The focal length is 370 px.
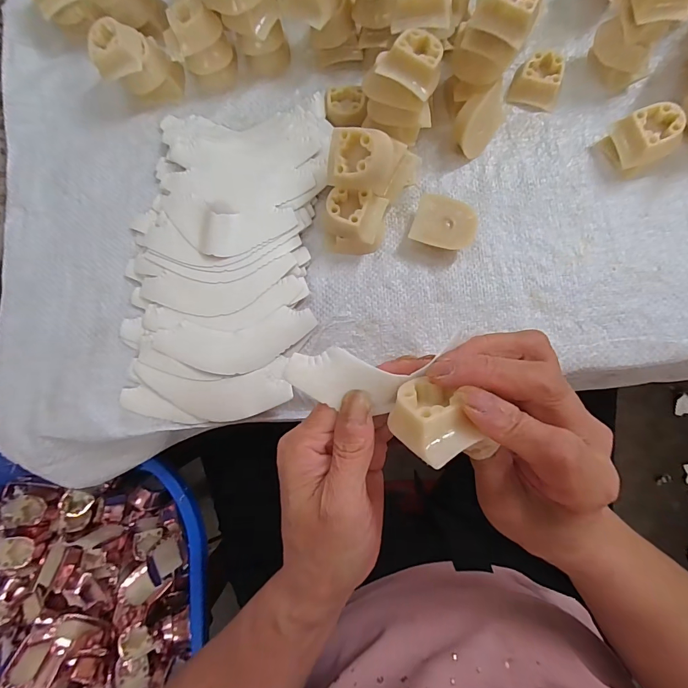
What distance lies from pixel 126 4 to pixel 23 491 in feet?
1.644

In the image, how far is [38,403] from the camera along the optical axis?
10.91 inches

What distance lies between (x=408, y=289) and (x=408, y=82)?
138 millimetres

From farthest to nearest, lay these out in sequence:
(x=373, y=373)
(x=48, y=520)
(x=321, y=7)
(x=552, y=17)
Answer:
(x=48, y=520), (x=552, y=17), (x=321, y=7), (x=373, y=373)

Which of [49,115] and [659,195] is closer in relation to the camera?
[659,195]

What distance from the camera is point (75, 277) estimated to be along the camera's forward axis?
29.3cm

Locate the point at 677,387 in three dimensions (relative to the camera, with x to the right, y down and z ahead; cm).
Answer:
(84.3, 10.5, 91.8)

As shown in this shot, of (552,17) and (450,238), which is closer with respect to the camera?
(450,238)

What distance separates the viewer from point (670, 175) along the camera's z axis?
279 mm

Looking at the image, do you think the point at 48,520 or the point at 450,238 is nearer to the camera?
the point at 450,238

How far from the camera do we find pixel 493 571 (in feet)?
1.042

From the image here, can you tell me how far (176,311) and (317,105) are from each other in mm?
199

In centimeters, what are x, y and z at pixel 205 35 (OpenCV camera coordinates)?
(-10.8, -24.3, 27.8)

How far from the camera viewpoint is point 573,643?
0.247 metres

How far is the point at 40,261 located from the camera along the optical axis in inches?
11.65

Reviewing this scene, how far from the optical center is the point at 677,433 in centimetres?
92.7

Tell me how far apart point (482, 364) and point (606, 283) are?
18.6 centimetres

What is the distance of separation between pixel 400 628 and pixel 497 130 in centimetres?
37.6

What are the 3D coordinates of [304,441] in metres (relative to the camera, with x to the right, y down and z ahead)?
(-0.019, 0.048, 0.184)

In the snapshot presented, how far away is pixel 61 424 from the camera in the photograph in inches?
10.79

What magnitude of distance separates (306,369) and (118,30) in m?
0.314

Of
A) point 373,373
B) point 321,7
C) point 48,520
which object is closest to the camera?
point 373,373

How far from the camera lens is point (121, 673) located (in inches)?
15.82
